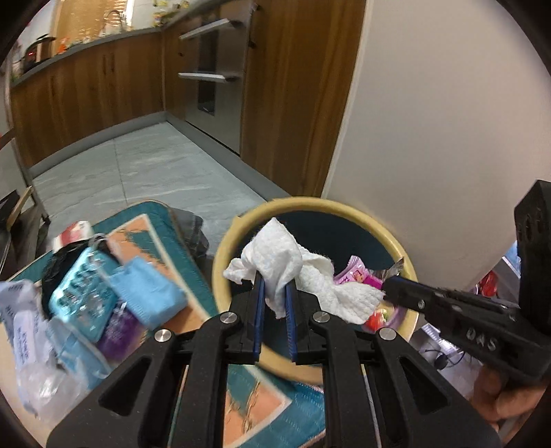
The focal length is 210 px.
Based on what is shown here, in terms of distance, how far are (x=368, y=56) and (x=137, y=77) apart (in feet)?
4.99

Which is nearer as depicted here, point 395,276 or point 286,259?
point 286,259

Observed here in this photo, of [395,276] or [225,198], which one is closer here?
[395,276]

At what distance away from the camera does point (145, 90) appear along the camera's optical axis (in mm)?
1065

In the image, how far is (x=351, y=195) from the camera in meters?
0.32

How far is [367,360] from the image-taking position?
0.06m

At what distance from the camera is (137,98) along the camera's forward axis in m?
1.06

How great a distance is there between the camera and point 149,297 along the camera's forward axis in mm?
172

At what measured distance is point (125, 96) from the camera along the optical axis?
981 millimetres

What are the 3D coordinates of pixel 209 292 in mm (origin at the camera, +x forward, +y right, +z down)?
(234, -74, 77)

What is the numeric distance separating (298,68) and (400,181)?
1.165 ft

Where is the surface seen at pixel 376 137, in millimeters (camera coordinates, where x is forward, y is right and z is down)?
(244, 140, -120)

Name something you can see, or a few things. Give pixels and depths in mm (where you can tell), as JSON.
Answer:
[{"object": "blue blister pack", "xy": [82, 293]}, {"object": "crumpled white paper towel", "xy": [275, 261], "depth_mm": 110}, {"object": "cream wall", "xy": [430, 120], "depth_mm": 174}, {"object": "light blue packet", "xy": [148, 293], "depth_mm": 175}, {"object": "round bin", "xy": [348, 214], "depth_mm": 306}, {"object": "purple wrapper", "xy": [118, 336], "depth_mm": 148}]

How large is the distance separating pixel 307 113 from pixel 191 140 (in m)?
0.85

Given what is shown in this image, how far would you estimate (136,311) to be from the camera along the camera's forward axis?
0.515ft

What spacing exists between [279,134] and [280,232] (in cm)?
47.9

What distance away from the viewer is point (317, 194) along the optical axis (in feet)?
1.71

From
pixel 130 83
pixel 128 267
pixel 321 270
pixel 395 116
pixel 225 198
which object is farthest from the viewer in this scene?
pixel 130 83
